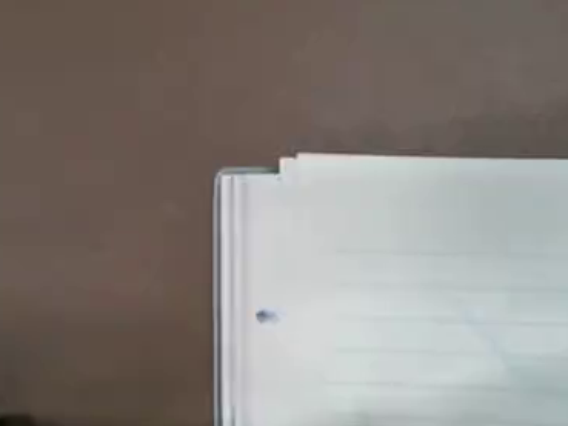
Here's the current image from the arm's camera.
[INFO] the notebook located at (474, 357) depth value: 147 millimeters
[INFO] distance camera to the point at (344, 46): 152 millimeters
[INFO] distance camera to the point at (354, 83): 152 millimeters
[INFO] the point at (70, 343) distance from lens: 141 millimeters
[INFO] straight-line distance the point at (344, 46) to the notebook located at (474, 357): 82 millimeters
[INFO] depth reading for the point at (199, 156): 147 millimeters
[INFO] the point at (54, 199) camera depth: 142 millimeters
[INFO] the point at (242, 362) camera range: 142 millimeters
